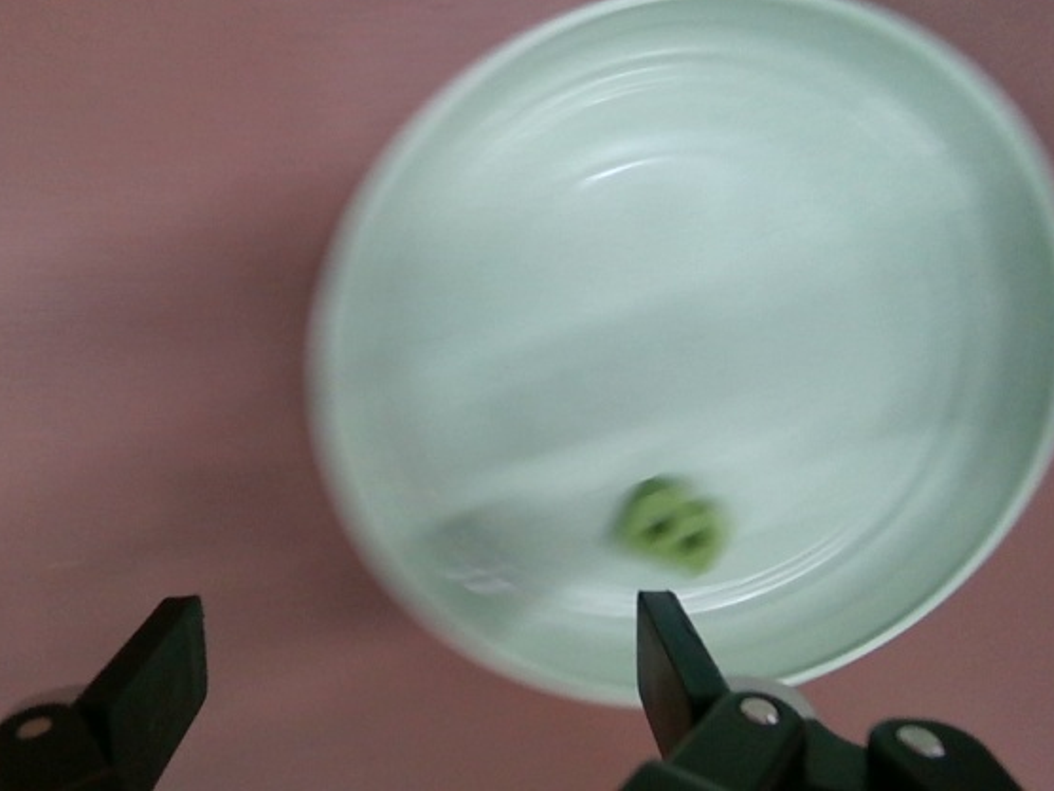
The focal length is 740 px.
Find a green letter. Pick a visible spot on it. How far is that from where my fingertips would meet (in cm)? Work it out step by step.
Where the fingertips would meet: at (420, 606), depth ≈ 16.4 cm
Green letter: at (675, 520), depth ≈ 22.4 cm
Forward = object depth − fingertip depth = 22.4 − 16.4 = 6.0 cm
Right of the fingertips ≈ 7.4 cm
Down from the fingertips ≈ -0.4 cm
Distance = √(forward² + right² + down²) = √(6.0² + 7.4² + (-0.4)²) = 9.5 cm
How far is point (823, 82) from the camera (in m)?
0.189
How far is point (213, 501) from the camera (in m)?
0.229
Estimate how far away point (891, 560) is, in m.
0.216
